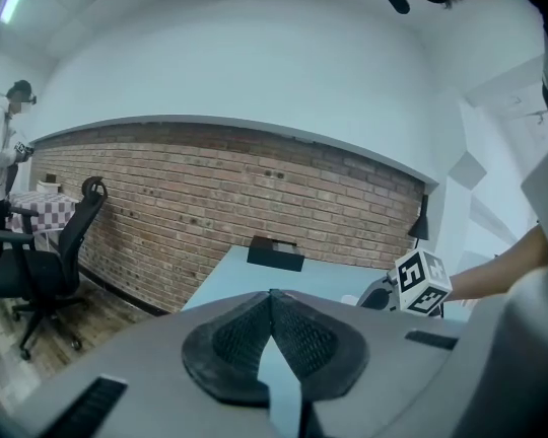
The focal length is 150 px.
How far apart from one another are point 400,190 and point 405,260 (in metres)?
0.942

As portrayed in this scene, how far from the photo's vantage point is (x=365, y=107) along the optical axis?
0.671 metres

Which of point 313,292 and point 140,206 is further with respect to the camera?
point 140,206

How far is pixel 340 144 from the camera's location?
73.1cm

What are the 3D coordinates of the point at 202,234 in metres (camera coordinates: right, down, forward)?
(-0.425, 0.095, 0.859)

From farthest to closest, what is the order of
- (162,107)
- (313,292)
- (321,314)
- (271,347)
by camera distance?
(162,107)
(313,292)
(271,347)
(321,314)

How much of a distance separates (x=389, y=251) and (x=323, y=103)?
1002 mm

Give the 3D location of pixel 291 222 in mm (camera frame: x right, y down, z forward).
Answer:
(101, 20, 866)

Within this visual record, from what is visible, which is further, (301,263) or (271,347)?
(301,263)

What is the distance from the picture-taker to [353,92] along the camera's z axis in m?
0.660

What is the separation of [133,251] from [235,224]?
82.2 centimetres

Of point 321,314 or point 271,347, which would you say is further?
point 271,347

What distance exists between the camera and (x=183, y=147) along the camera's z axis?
0.801 m

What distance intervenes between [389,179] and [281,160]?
0.709 metres

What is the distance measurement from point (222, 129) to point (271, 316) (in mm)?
967

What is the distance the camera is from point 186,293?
898 mm

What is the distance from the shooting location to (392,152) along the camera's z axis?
699 millimetres

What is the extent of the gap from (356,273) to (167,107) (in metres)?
1.423

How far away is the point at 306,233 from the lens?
2.870 ft

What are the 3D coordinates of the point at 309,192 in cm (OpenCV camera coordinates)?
(19.8, -15.2, 85.1)

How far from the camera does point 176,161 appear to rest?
31.85 inches

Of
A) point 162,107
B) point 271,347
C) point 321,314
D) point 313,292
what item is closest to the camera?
point 321,314

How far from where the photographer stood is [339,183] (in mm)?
850
